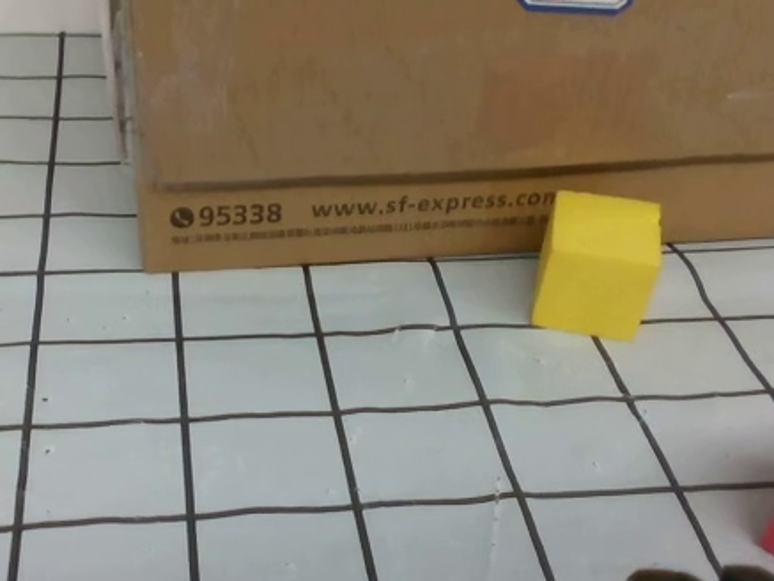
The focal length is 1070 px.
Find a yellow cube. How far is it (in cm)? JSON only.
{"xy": [595, 261], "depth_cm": 35.4}
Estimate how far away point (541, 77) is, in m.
0.354
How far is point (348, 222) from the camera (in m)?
0.387
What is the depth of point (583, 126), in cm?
37.1
